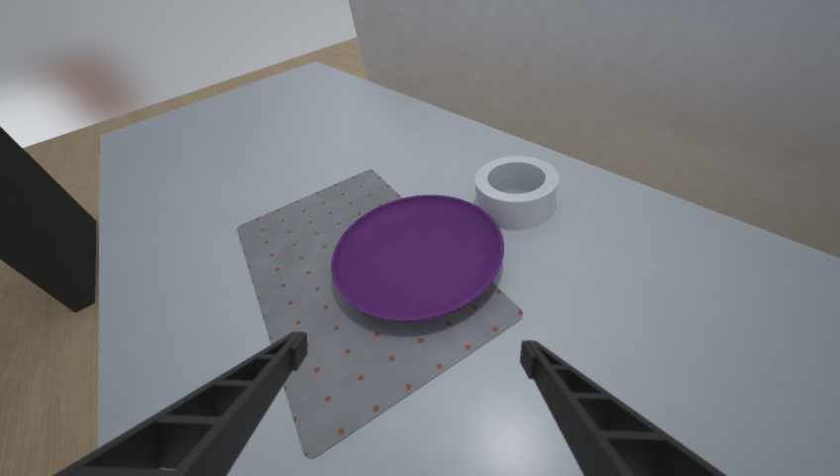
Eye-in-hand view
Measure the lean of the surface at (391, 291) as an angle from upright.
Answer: About 90 degrees.
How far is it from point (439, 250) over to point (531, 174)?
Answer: About 7.0 in.
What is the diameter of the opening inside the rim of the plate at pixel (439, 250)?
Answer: About 8.1 in.
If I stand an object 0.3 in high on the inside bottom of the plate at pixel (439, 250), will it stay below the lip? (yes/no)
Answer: Yes.
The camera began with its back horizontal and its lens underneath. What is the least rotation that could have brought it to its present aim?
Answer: About 48 degrees.
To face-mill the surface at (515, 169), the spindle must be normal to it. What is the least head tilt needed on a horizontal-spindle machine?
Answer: About 0 degrees.
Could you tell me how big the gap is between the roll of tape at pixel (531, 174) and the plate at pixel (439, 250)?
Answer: About 0.2 in.
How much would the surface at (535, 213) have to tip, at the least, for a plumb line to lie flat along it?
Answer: About 0 degrees.
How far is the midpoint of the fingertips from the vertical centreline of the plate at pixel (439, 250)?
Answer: About 8.8 in.
